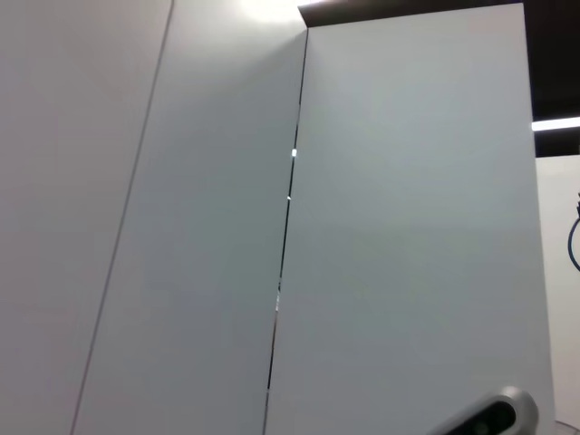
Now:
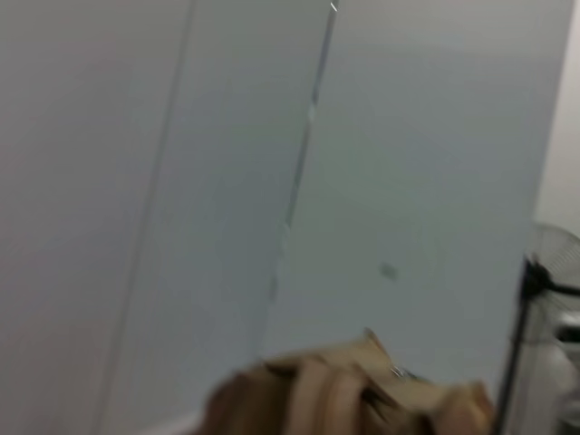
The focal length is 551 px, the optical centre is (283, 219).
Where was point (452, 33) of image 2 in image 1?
[441, 233]
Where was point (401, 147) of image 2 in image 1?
[410, 359]
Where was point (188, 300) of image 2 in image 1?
out of view
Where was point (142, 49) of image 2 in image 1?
[100, 271]
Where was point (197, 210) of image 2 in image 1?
out of view
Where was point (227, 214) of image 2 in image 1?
out of view
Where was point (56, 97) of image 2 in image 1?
out of view
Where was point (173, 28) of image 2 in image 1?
[139, 246]
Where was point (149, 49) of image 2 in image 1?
[108, 270]
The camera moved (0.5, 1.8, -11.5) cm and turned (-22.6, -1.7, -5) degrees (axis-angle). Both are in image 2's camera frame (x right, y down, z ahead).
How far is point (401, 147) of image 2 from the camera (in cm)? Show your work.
Match in image 1: (410, 359)
Lens distortion: small
Without the rotation = (410, 359) rotated by (22.6, 1.7, 5) degrees = (421, 150)
Disparity in x = 421 - 401 = 20 px
Pixels from centre = 421 - 283 = 138 px
Depth = (focal length × move right - pixels from centre × move ahead) / disparity = (551 × 0.5 - 138 × (-11.5)) / 20 = (275.5 - (-1587)) / 20 = 1862.5 / 20 = 93.1 cm
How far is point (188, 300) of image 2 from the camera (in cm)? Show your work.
Match in image 1: out of view, so can't triangulate
Depth by eye ≈ 81.9 cm
